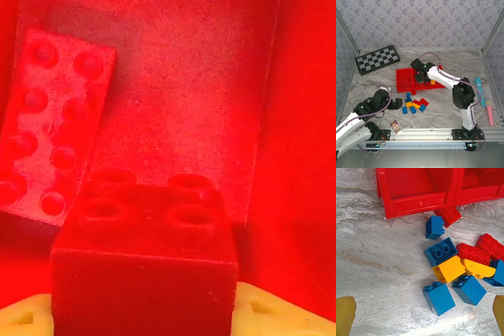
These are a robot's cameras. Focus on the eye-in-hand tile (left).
width of the flat red plate seen at (x=50, y=123)	3 cm.
the flat red plate seen at (x=50, y=123)/the red brick seen at (x=144, y=319) closer to camera	The red brick.
real distance the flat red plate seen at (x=50, y=123) to the red tray seen at (x=316, y=38)	9 cm.
depth of the red tray seen at (x=316, y=38)	13 cm.
true length of the flat red plate seen at (x=50, y=123)	6 cm.
